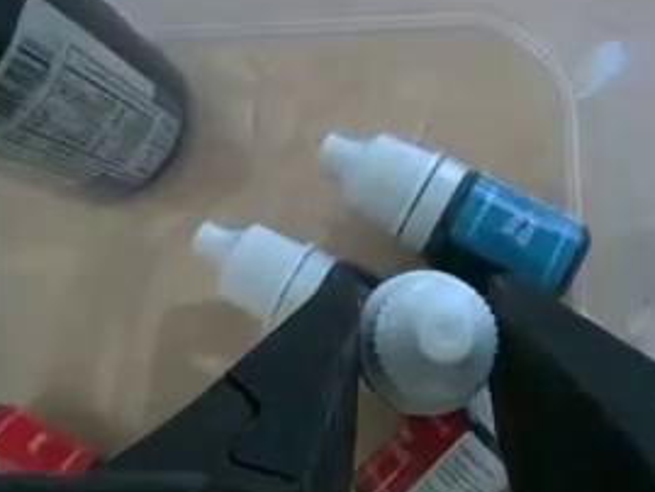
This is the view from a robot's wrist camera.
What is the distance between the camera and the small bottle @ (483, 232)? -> About 13.4 centimeters
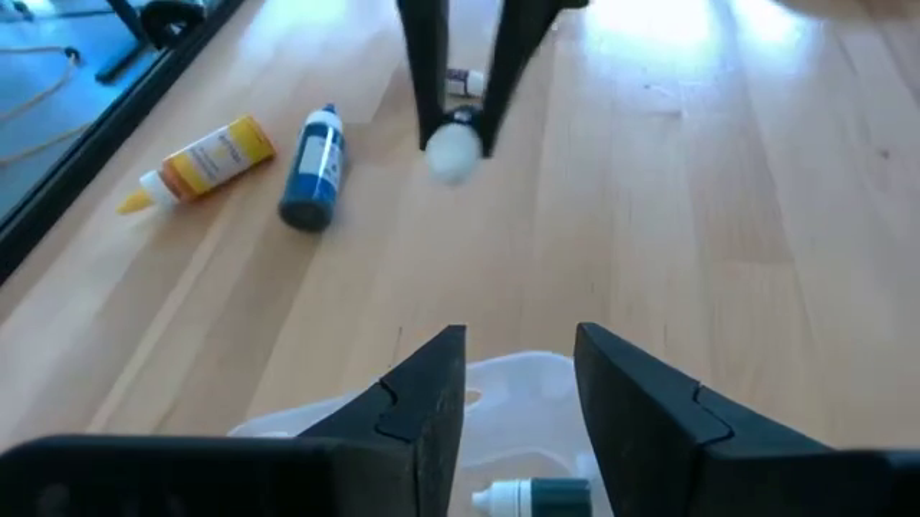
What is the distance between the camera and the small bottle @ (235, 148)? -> About 35.0 centimeters
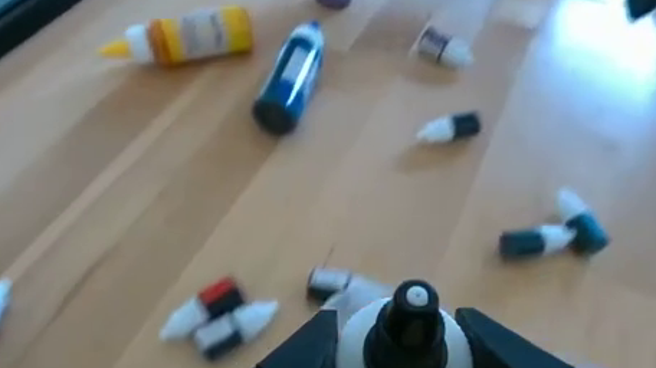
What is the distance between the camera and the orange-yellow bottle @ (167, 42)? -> About 36.3 centimeters
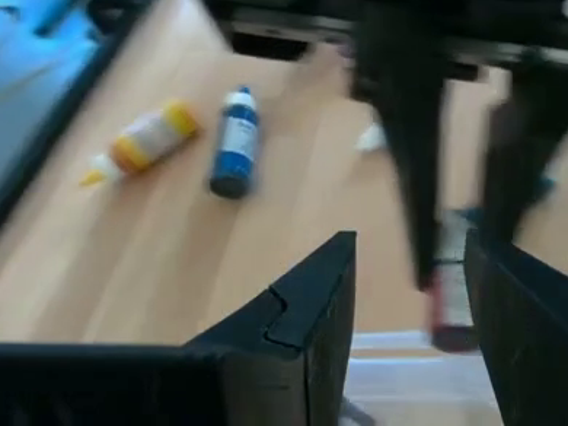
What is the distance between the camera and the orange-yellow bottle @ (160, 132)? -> About 42.7 centimeters
